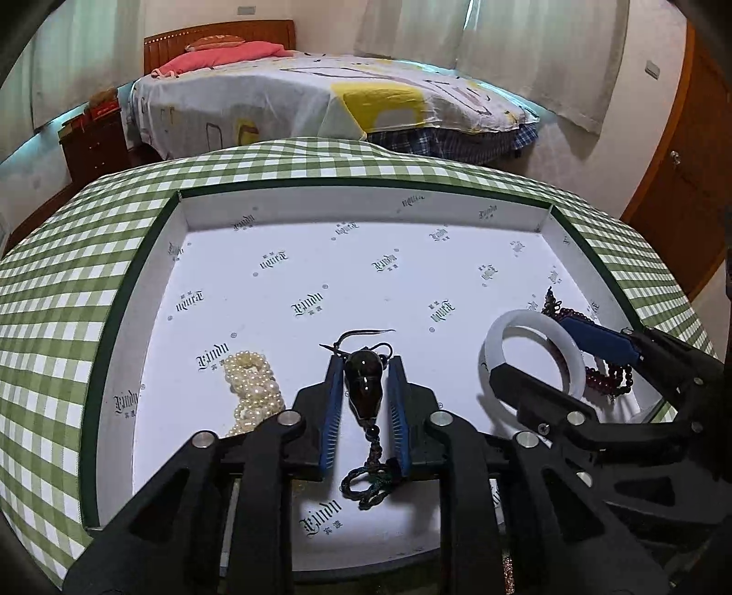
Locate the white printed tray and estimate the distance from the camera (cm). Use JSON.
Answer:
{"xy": [366, 215], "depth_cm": 20.8}

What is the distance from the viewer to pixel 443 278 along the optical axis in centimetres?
18.2

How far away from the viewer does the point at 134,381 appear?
10.0 centimetres

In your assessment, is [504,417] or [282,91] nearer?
[504,417]

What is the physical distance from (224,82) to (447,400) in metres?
0.710

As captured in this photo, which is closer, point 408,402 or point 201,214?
point 408,402

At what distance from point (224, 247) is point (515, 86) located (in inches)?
64.90

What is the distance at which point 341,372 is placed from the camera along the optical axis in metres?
0.113

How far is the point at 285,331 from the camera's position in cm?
14.2

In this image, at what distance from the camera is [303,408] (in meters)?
0.087

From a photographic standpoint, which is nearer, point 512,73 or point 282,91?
point 282,91

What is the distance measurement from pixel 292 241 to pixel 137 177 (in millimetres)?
246

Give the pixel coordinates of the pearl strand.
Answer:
(252, 385)

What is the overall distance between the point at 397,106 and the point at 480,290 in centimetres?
39.5

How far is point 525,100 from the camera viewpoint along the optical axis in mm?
1085

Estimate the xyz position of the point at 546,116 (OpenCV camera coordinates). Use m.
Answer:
(1.006, -0.991, 1.090)

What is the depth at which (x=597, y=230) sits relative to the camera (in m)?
0.307

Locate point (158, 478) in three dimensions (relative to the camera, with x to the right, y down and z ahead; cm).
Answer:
(-5.4, 4.7, 4.6)

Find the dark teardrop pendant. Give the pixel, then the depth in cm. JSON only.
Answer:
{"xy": [364, 383], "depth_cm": 11.7}

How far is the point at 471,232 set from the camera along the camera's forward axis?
22.4cm
